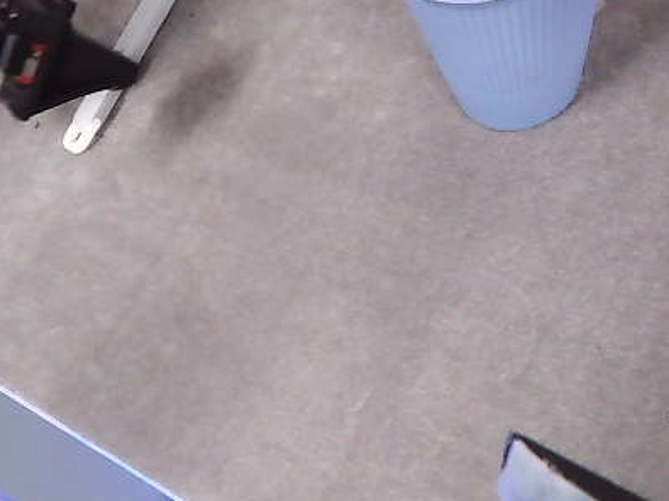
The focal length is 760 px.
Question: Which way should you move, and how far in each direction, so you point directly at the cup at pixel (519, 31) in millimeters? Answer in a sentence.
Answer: Correction is 103 mm right and 64 mm up.

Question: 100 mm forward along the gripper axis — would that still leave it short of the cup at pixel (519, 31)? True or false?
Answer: True.

